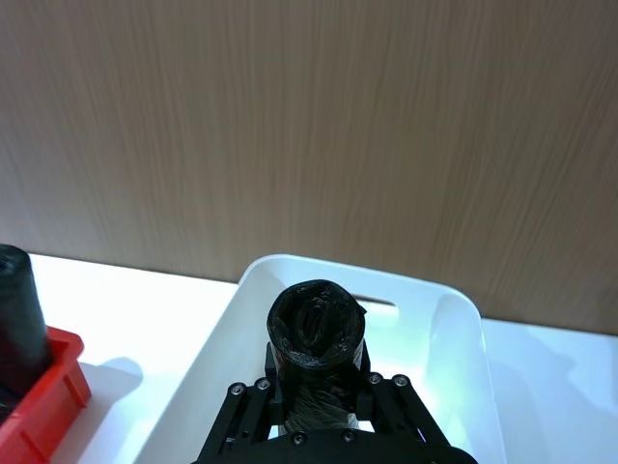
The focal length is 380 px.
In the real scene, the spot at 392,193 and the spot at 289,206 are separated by 107 millimetres, point to point.
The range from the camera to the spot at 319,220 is 404 millimetres.
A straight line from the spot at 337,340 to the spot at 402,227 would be 273 millimetres long.
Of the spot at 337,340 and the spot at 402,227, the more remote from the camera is the spot at 402,227.
